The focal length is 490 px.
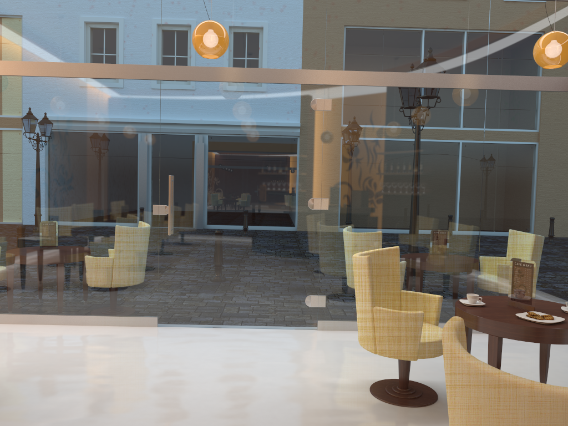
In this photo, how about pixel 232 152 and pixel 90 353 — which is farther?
pixel 232 152

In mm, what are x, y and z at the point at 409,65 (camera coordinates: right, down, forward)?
(1263, -1486, 4945)

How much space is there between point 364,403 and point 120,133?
11.2ft

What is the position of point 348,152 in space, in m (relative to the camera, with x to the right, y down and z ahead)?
(0.65, -0.61, 4.98)

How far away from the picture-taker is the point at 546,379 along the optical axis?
3577 millimetres

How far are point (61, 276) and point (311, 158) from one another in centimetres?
281

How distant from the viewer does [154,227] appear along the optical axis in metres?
4.99

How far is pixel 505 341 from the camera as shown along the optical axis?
191 inches

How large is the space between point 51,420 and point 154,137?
280 cm

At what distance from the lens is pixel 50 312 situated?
5015 mm

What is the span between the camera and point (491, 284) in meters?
5.07

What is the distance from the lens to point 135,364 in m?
3.97

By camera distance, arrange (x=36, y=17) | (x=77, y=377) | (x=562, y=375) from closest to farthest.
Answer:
(x=77, y=377)
(x=562, y=375)
(x=36, y=17)

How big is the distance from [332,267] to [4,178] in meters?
3.42

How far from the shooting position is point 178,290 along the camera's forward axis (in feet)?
16.5

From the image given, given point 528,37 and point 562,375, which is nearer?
point 562,375

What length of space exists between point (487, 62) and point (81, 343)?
4758 mm

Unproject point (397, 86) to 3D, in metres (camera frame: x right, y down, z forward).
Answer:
(1.15, -1.27, 4.95)

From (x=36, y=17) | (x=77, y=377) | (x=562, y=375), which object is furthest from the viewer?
(x=36, y=17)

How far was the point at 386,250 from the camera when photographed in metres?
3.85

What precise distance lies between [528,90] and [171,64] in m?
3.60

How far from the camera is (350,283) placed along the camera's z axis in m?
5.05

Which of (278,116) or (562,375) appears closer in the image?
(562,375)
